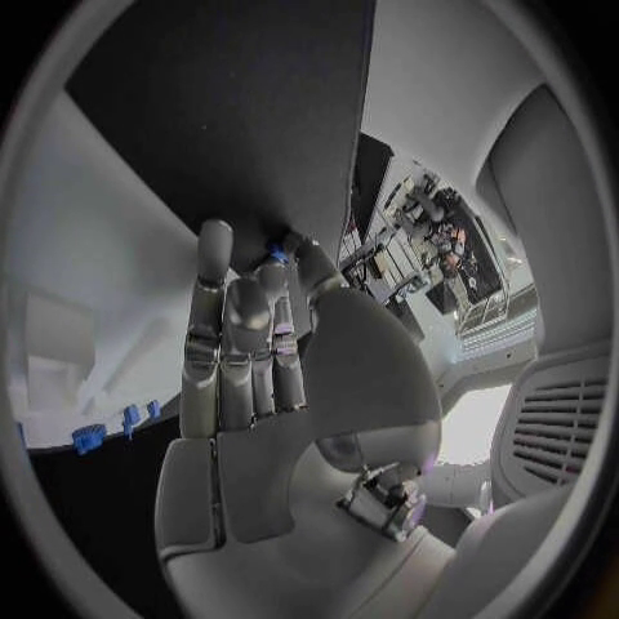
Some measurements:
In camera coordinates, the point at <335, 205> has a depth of 123 mm.
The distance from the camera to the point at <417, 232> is 1831 mm.
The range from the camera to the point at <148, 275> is 62 mm.
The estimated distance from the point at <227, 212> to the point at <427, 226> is 2462 mm.
